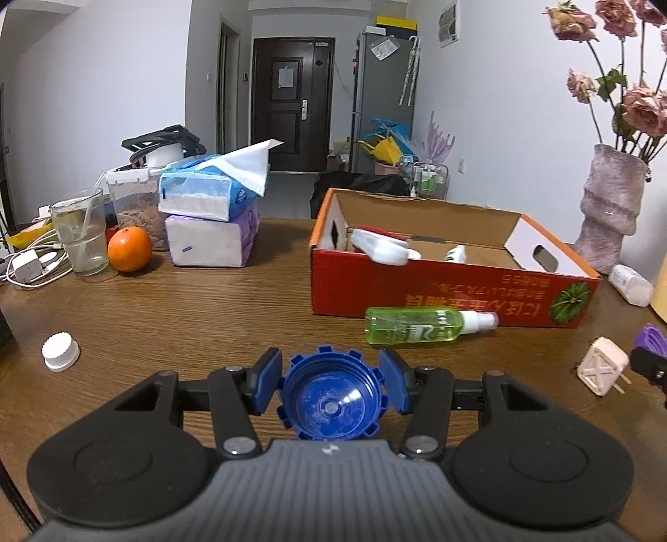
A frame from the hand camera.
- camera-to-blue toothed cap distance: 14.3 centimeters
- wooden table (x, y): column 208, row 308
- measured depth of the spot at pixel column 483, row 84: 129.0 centimeters
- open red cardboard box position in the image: column 450, row 287
